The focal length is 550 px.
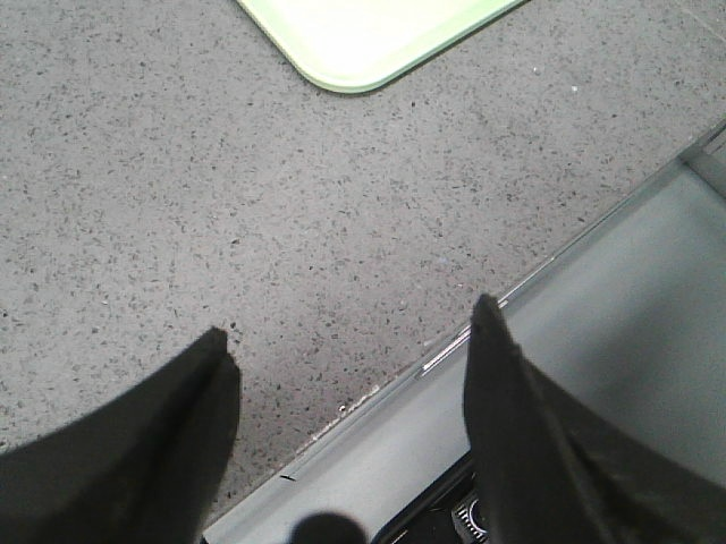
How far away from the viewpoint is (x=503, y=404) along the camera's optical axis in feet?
0.332

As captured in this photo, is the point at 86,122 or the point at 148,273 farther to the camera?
the point at 86,122

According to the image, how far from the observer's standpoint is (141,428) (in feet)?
0.254

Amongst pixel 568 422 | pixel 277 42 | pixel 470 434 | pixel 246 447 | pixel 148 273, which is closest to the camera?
pixel 568 422

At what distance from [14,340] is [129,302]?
0.050 meters

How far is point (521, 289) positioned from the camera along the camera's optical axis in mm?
284

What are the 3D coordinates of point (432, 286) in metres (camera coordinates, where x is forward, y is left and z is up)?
(0.271, -0.034, -0.019)

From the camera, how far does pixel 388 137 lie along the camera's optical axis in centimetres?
30.4

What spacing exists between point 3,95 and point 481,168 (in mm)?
257

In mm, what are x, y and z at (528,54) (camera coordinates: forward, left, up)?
(334, -98, 115)

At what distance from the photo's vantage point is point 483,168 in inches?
11.82

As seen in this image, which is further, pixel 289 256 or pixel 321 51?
pixel 321 51

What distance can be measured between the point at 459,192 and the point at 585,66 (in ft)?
0.394

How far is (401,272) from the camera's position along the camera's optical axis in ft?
0.895

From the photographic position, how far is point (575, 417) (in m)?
0.083

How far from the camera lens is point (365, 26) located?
1.084 ft

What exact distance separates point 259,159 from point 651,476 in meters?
0.253

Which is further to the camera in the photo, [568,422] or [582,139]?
[582,139]

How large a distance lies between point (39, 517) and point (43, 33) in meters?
0.331

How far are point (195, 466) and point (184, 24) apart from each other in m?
0.293

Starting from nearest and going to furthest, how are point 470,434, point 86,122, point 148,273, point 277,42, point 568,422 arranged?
1. point 568,422
2. point 470,434
3. point 148,273
4. point 86,122
5. point 277,42

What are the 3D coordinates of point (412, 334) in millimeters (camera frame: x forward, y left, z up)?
(261, -23, -41)

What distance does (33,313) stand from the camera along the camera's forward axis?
0.828 ft
